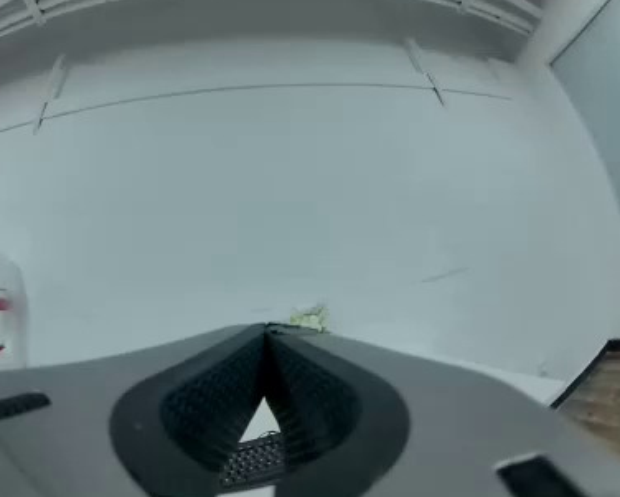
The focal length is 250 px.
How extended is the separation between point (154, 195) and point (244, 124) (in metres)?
0.563

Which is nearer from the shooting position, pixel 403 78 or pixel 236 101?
pixel 236 101

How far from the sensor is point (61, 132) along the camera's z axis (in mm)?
875

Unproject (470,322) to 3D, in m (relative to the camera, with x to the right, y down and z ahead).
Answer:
(0.777, 0.376, 1.149)

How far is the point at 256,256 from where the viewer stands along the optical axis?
1004 mm

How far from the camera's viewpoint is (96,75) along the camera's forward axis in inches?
38.09

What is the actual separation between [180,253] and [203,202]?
0.795ft

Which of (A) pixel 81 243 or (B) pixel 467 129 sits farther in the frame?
(B) pixel 467 129

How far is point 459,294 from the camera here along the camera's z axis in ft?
3.805

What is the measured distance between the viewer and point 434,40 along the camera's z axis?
158.3 cm

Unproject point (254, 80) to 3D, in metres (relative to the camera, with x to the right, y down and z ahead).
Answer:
(-0.285, -0.932, 1.157)

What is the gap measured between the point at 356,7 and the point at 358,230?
6.341ft

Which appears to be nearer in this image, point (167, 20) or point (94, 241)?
point (94, 241)

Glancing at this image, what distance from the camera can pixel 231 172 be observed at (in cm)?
104.2

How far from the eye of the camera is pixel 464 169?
4.299ft

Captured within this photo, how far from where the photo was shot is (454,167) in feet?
4.251

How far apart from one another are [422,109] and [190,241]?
1.500 meters
